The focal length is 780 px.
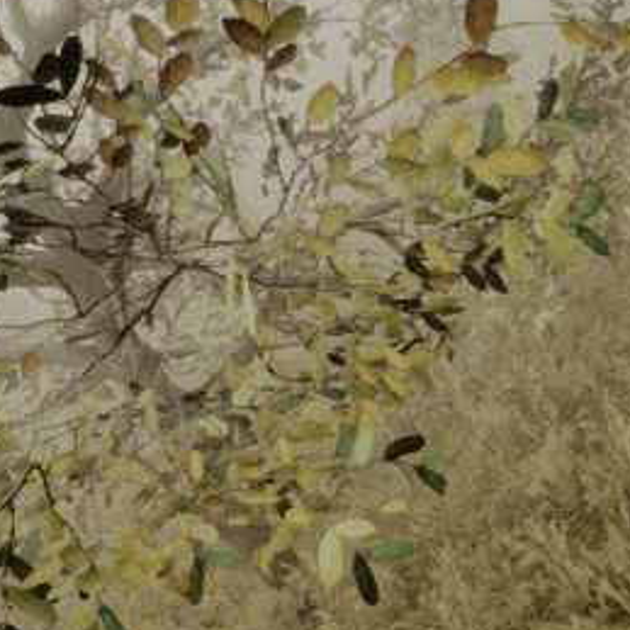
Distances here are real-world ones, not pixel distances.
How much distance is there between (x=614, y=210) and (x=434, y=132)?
3160 mm

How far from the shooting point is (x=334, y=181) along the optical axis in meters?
1.72

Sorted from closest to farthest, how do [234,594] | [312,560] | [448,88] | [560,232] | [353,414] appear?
[448,88] → [560,232] → [353,414] → [312,560] → [234,594]

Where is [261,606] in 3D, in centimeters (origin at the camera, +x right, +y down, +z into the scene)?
(-31, 199, 554)

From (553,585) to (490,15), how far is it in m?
3.90

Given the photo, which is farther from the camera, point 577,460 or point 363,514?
point 363,514

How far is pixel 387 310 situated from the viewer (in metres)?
2.05

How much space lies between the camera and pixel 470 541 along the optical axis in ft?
17.5

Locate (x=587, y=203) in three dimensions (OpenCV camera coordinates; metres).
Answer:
(0.62, -0.25, 1.66)

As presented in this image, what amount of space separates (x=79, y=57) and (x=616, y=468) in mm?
4526

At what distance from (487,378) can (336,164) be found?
5625mm

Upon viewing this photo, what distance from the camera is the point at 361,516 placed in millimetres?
5815

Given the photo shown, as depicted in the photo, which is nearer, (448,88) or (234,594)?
(448,88)

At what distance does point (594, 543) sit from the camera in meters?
4.85

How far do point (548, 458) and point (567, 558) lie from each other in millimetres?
854

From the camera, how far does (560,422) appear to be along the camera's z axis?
6.00 m

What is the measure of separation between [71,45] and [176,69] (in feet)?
1.35

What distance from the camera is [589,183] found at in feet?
14.0

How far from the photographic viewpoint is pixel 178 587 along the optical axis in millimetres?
2091

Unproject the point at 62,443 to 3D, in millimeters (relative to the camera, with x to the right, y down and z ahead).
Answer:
(-3477, 1836, 12103)

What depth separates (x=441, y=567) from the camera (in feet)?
16.6

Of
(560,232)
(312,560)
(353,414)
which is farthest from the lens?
(312,560)

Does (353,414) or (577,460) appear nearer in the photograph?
(353,414)
